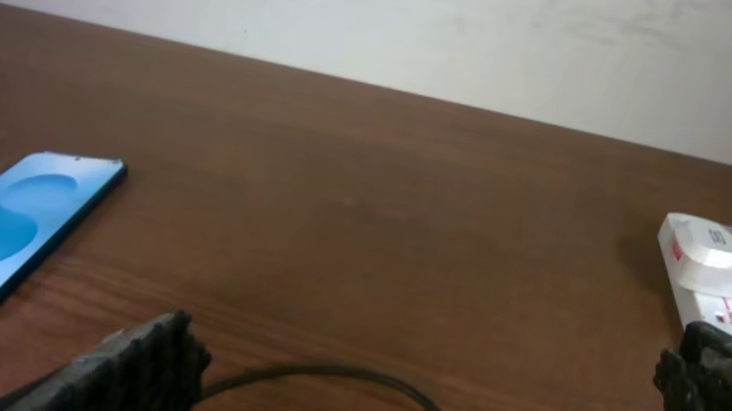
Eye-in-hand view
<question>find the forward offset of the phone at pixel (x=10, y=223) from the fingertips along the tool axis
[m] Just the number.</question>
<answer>0.204</answer>
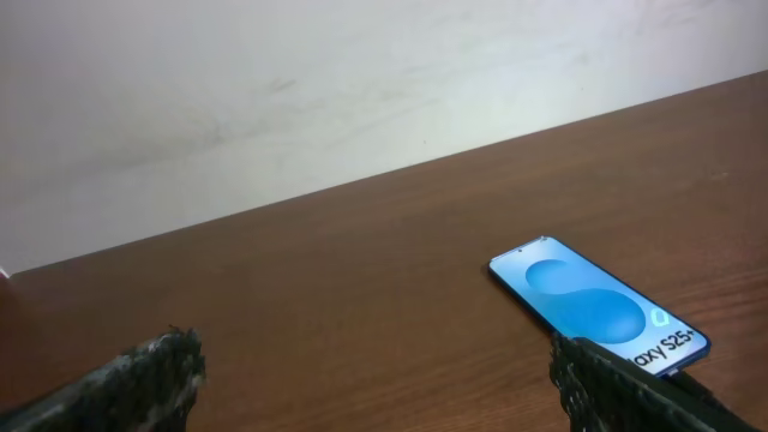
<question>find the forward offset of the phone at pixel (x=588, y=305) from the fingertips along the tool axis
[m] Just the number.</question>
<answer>0.170</answer>
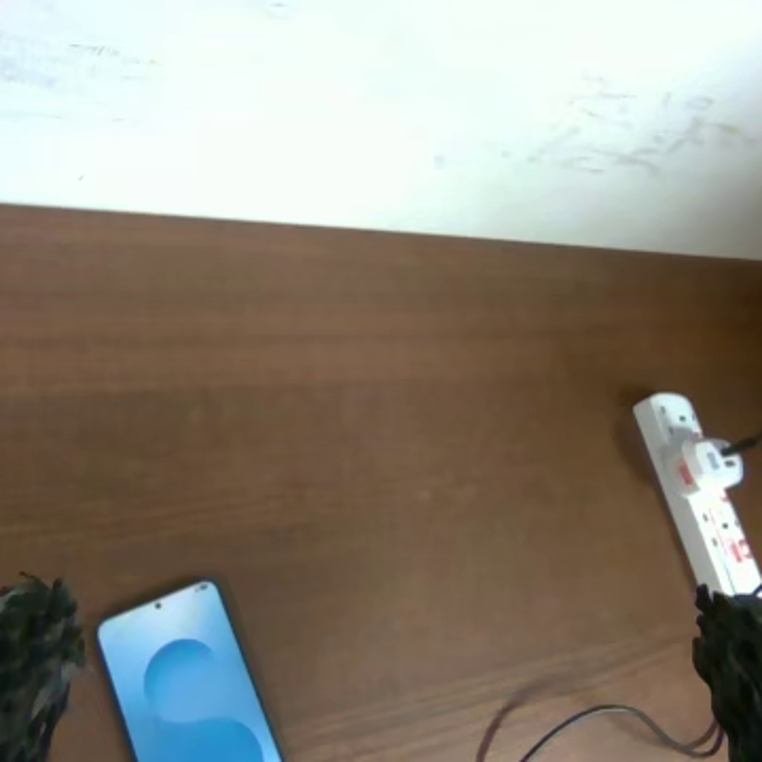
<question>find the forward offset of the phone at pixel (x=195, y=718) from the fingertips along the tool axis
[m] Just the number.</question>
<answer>0.196</answer>
